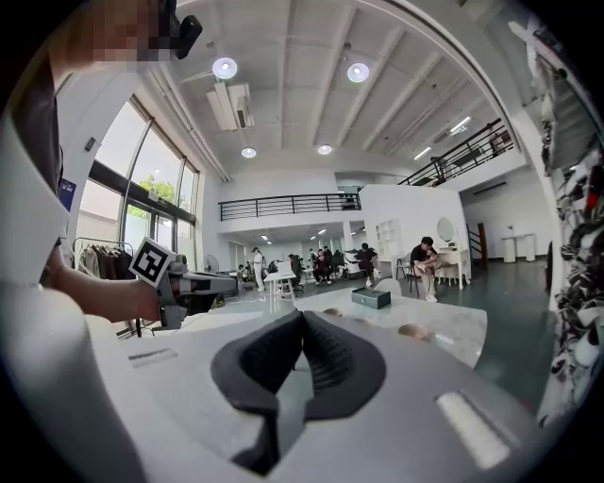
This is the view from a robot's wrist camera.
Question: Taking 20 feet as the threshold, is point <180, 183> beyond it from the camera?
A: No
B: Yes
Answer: A

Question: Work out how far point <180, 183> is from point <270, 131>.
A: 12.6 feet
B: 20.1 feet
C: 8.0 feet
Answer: A

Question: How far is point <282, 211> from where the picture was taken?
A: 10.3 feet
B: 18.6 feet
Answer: B

